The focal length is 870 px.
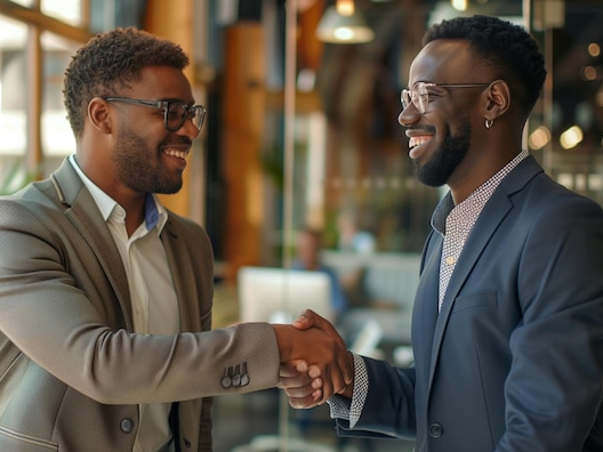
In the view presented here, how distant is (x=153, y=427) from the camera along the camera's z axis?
2.14 meters

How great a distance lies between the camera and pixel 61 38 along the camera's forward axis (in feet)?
17.4

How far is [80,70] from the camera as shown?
221cm

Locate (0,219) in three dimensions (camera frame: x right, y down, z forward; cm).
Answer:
(-67, -1, 191)

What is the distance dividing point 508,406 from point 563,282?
10.5 inches

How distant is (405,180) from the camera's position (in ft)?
19.0

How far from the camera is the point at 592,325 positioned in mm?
1677

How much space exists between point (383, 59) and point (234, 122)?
202 cm

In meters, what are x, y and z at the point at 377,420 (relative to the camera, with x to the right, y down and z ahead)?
(0.20, 0.50, 2.25)

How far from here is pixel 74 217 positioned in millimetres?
2015

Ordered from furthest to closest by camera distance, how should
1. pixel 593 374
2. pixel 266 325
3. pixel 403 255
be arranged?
pixel 403 255 → pixel 266 325 → pixel 593 374

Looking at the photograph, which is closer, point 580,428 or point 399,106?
point 580,428

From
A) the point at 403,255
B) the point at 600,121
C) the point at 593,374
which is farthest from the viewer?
the point at 403,255

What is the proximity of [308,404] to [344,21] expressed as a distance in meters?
4.09

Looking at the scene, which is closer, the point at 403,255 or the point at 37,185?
the point at 37,185

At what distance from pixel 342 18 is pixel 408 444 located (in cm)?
286

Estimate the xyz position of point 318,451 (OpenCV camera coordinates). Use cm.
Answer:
(11, 150, 580)

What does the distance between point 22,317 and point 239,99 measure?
18.8 feet

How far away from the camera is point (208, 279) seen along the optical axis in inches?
95.1

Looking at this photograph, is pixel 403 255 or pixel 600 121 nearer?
pixel 600 121

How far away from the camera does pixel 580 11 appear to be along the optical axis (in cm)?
477

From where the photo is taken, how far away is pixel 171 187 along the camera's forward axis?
2.21 meters

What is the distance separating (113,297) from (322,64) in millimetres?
4235
